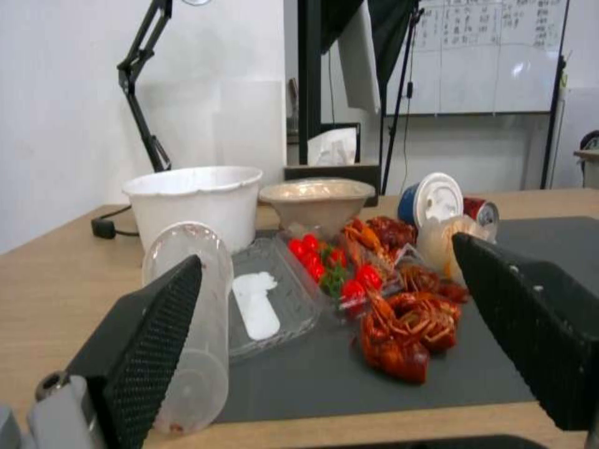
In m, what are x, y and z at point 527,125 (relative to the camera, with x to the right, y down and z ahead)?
(2.223, -0.793, 2.982)

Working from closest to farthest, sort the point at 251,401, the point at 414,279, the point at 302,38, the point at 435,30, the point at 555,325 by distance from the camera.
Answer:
the point at 555,325 → the point at 251,401 → the point at 414,279 → the point at 302,38 → the point at 435,30

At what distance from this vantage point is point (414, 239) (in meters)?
0.509

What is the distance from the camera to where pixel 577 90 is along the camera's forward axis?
2.594m

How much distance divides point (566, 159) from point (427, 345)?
339.2cm

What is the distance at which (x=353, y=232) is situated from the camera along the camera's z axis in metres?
0.461

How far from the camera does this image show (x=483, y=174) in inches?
121.52

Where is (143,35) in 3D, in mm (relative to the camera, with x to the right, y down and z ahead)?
(-317, -294, 597)

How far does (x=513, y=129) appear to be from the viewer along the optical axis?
117.81 inches

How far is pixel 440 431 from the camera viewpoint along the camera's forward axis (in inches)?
8.46

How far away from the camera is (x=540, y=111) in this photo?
8.600 feet

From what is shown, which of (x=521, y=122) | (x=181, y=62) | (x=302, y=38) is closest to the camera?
(x=181, y=62)

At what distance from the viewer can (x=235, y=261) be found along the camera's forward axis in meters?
0.456

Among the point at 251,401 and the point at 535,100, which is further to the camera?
the point at 535,100

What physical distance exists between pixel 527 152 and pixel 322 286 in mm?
3557

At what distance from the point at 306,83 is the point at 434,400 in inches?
32.00

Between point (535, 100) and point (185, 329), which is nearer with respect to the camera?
point (185, 329)

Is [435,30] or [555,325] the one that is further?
[435,30]

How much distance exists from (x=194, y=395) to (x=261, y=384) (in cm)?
6.4

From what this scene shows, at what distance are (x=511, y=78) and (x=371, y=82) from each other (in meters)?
2.033

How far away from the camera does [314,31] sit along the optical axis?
87.4 centimetres

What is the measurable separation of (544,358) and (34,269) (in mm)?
616

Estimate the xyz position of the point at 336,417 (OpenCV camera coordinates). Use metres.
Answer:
(0.025, 0.104, 0.227)
